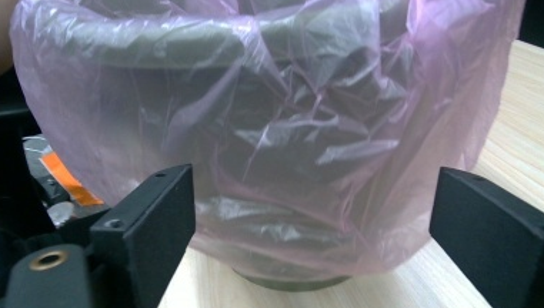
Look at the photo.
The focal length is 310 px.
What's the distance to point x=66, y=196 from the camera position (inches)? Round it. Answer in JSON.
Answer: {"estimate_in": 47}
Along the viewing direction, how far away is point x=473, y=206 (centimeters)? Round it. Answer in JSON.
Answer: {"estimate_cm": 8}
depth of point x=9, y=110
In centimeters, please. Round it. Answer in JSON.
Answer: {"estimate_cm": 38}
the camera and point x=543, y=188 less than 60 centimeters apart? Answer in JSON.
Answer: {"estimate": true}
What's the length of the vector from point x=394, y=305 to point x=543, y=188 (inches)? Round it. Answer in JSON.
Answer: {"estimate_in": 7}
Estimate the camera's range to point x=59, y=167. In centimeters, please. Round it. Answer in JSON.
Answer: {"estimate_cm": 116}
